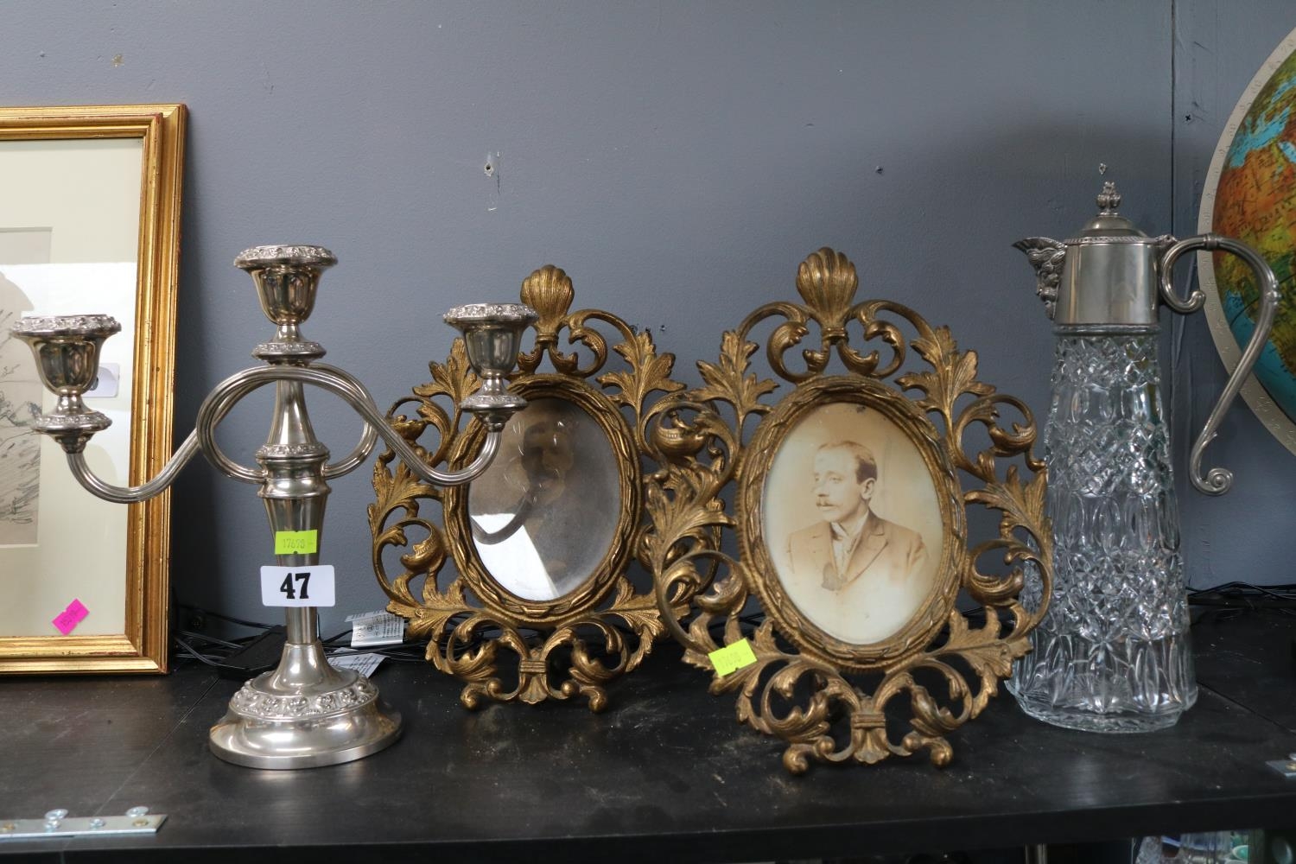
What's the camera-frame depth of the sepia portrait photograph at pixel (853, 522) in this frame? 86.6cm
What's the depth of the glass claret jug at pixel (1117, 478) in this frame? 88.4cm
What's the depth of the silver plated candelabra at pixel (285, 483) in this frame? 85.8cm
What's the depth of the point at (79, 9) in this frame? 102.0cm
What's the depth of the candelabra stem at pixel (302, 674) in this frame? 86.7cm
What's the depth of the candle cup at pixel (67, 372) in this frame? 79.9cm
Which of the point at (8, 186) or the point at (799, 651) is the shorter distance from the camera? the point at (799, 651)
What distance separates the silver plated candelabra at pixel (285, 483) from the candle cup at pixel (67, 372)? 12.6cm
